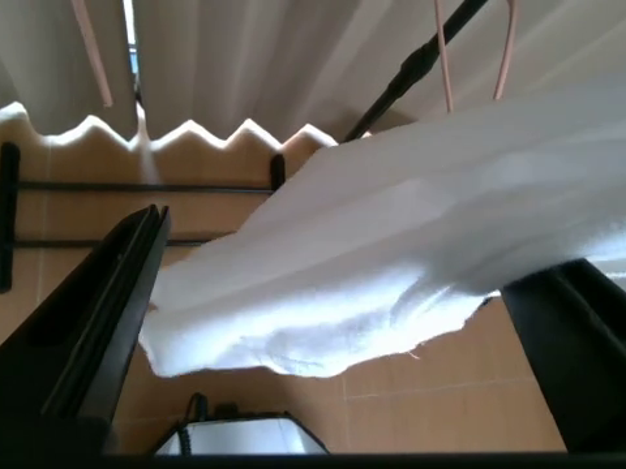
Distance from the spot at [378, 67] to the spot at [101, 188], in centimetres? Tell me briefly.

The straight-line distance between the spot at [101, 188] and the spot at [378, 67] is 83.1 centimetres.

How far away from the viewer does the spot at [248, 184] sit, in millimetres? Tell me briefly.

The spot at [248, 184] lies at roughly 1351 millimetres from the camera.

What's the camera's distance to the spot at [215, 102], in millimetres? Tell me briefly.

The distance between the lens and the spot at [215, 102] is 1132 millimetres.

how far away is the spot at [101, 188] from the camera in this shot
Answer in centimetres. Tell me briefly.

The spot at [101, 188] sits 119.3 centimetres from the camera.

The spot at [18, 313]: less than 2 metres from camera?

Yes.

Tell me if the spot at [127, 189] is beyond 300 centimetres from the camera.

No.

